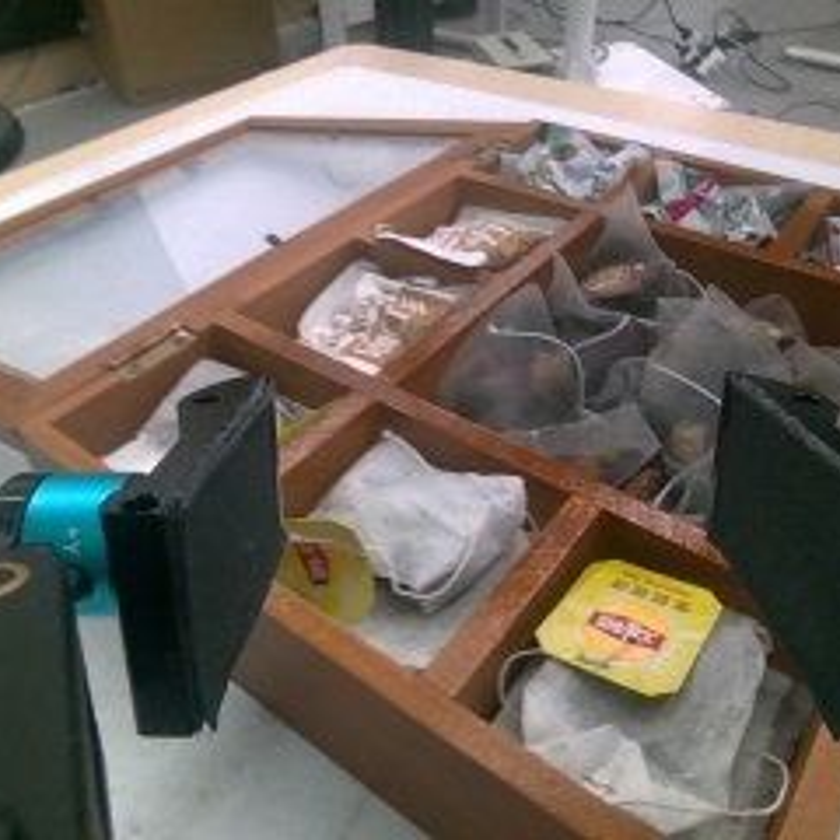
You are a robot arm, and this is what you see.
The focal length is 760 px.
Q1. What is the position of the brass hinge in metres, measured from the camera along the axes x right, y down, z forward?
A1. -0.072, -0.022, 0.218

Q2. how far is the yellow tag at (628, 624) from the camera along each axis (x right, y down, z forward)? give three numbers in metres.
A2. 0.039, 0.040, 0.146

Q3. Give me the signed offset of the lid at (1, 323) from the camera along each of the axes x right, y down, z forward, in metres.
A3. -0.180, -0.039, 0.318

